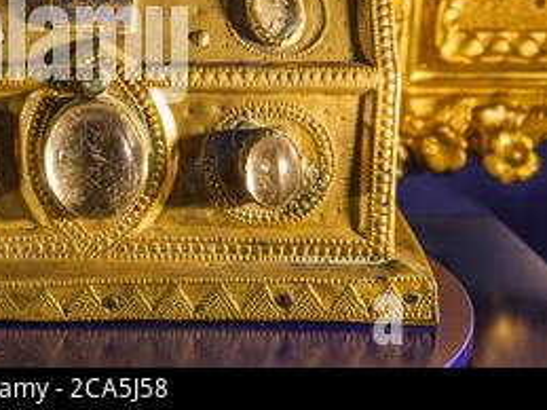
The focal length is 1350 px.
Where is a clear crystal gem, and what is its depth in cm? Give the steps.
Location: (96, 159)
Endpoints: (96, 100), (96, 216)
Apparent span = 216 − 100 = 116 px
Actual span ≈ 3.6 cm
Depth = focal length × actual span / apparent span = 1350 × 3.6 / 116 = 41.9 cm
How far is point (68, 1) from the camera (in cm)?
42.2
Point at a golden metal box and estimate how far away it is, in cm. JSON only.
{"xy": [108, 138], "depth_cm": 41.1}
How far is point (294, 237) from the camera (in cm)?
42.6
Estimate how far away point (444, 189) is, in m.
0.538
